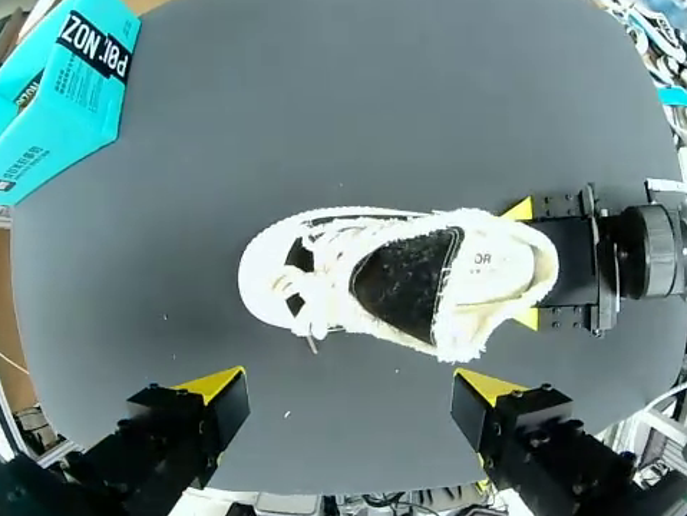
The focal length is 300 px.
1. How far off is the spot at pixel (227, 403) from whoever took this picture in centimeters? No need to be exact.
approximately 10 cm
2. What depth would a depth sensor at the camera report for the spot at pixel (234, 218) in centimeters? No need to be exact.
approximately 27 cm
3. what is distance of the spot at pixel (541, 357) to the camera
[centimeters] No need to be exact.
approximately 25 cm
4. Need depth of the spot at pixel (208, 202) from the camera. [centimeters] No need to be exact.
approximately 27 cm
5. Say the depth of the spot at pixel (585, 298). [centimeters] No need to be exact.
approximately 25 cm
6. Is the spot at pixel (575, 366) nearer than 14 cm to the camera or not? (yes/no)
no
7. What distance separates the spot at pixel (223, 314) from the camera in centimeters? No need to be exact.
approximately 27 cm
8. What is the direct line distance between the spot at pixel (585, 298) and the spot at pixel (541, 357) in centimeters? No need to be exact.
approximately 8 cm
